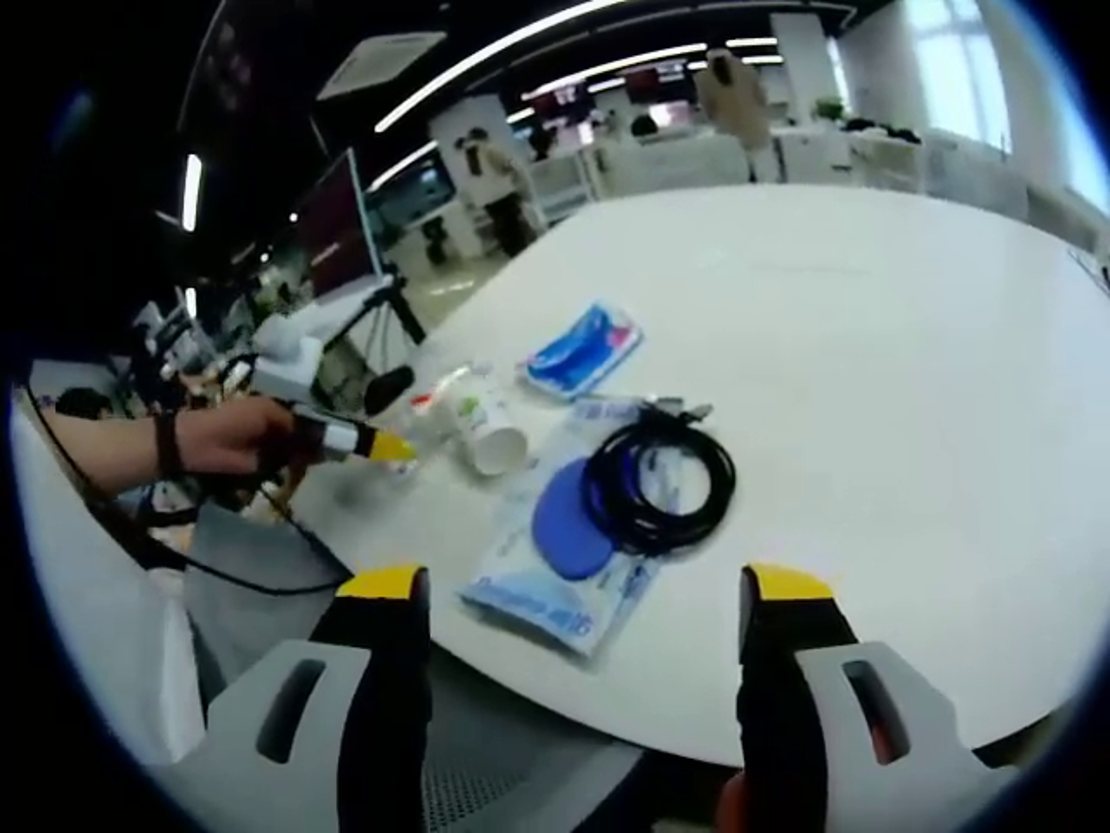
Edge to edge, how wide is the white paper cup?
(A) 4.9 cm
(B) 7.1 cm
A
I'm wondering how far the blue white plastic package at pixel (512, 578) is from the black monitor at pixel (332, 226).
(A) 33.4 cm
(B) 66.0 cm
B
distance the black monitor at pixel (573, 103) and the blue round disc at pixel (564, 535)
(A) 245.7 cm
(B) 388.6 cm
B
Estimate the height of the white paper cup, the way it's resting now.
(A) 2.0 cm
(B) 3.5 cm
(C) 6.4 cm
C
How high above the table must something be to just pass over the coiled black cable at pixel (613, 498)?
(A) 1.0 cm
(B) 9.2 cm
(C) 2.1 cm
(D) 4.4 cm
C
